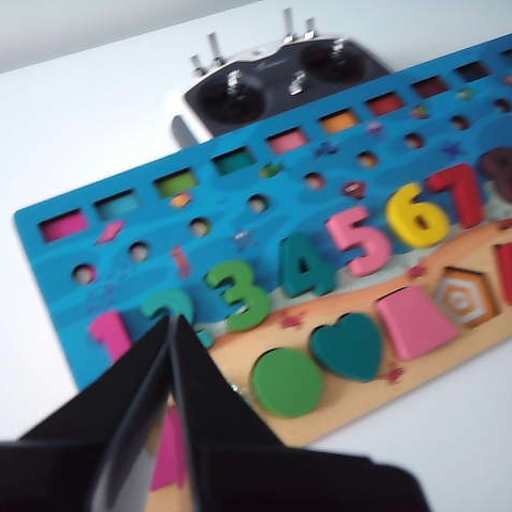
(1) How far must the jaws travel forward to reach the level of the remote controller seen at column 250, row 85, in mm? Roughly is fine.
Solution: 258
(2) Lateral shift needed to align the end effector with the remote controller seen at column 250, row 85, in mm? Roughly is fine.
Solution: right by 32
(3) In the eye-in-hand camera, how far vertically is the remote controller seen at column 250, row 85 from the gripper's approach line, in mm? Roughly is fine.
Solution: up by 33
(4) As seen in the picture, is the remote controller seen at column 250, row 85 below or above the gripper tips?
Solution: above
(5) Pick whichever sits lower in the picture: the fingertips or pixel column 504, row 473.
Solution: pixel column 504, row 473
